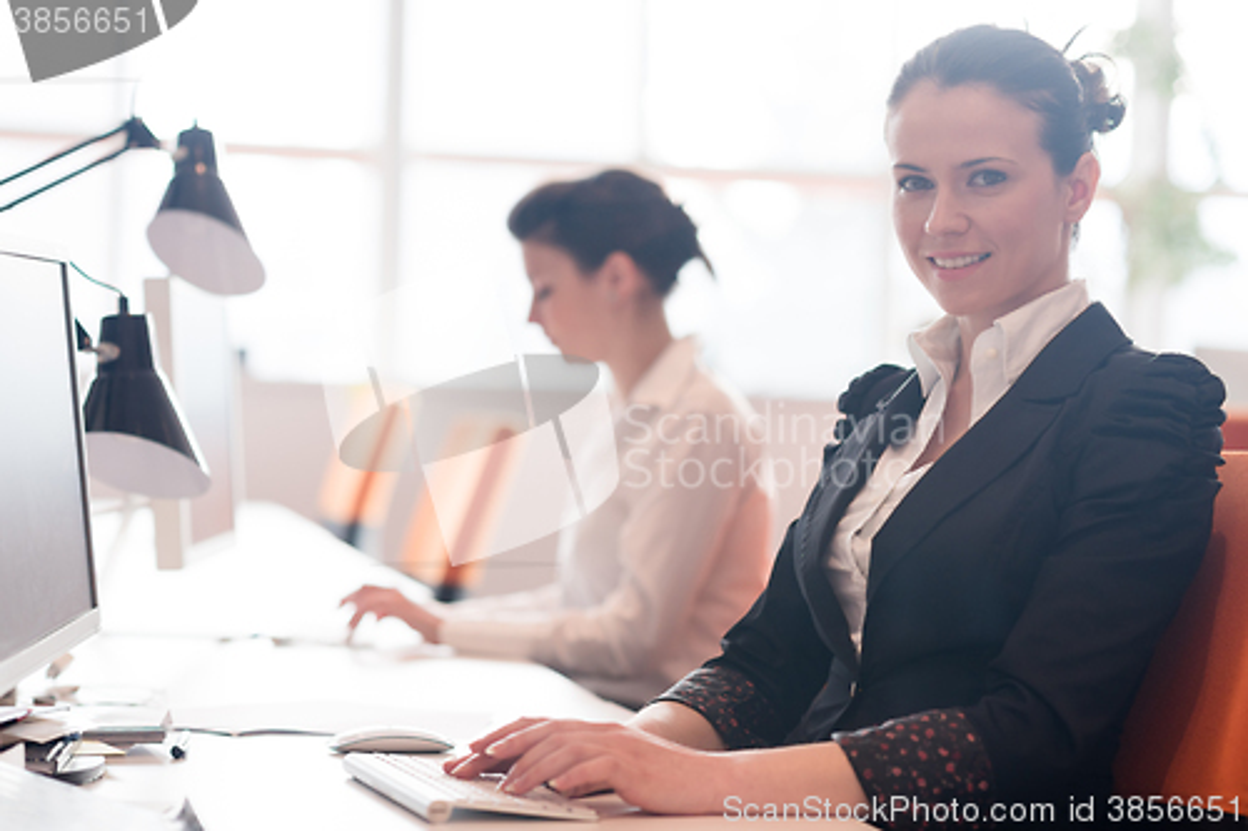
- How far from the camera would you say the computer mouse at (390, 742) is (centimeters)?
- 147 cm.
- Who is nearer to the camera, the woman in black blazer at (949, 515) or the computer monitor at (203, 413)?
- The woman in black blazer.
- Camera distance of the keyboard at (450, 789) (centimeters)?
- 129 cm.
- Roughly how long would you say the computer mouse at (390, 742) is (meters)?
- 0.11 m.
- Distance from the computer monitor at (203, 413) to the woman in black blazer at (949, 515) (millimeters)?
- 1080 mm.
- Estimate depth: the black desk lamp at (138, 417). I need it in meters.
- 1.62 m.
